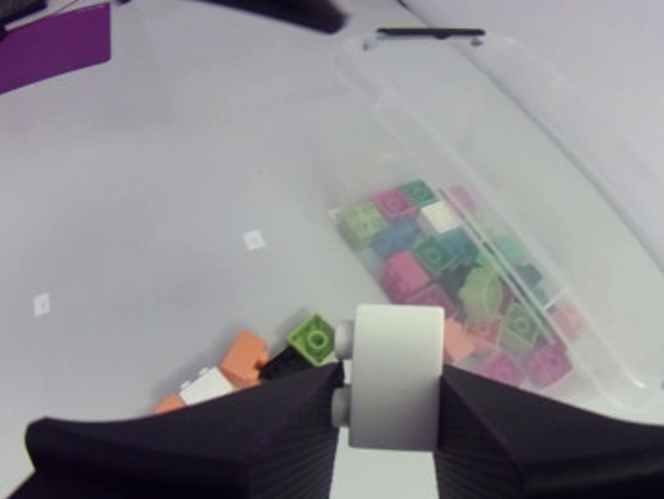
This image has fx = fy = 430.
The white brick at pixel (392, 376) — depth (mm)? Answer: 85 mm
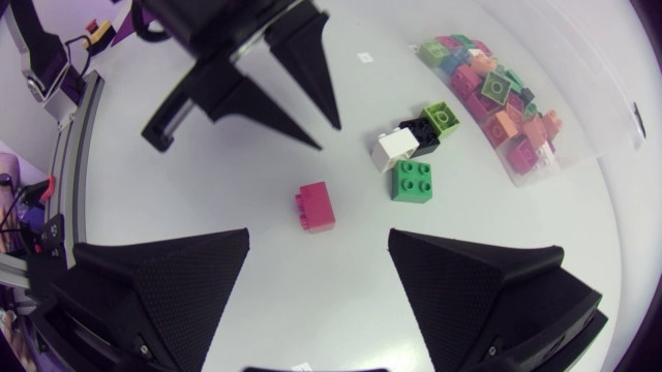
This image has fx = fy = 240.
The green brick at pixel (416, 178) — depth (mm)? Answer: 187 mm
